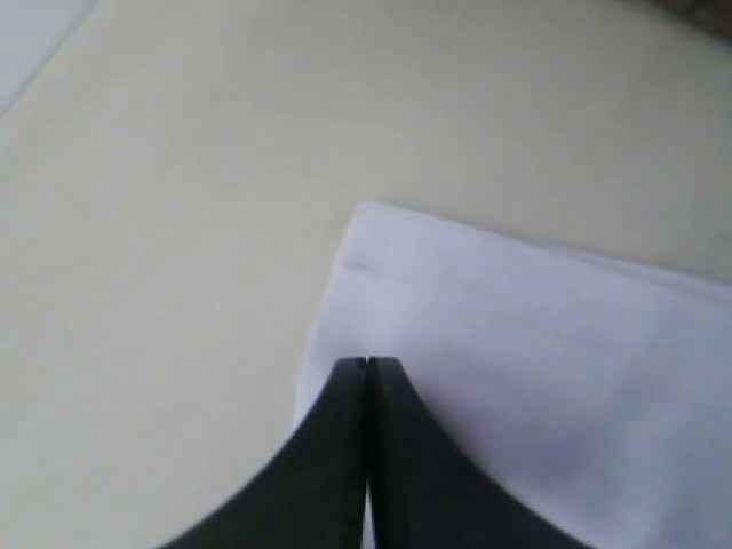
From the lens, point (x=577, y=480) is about 4.4 inches away.
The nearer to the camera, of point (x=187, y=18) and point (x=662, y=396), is point (x=662, y=396).
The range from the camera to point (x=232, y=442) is 5.6 inches.
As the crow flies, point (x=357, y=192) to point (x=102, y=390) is 3.7 inches.
